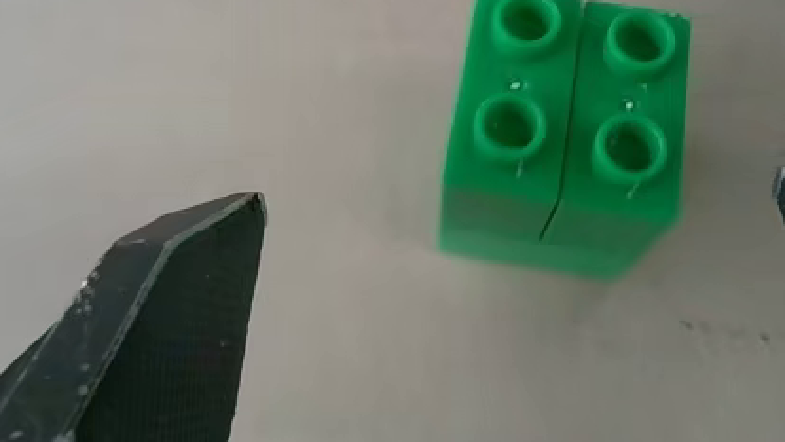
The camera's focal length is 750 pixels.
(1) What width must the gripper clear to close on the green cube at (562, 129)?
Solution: 3.1 centimetres
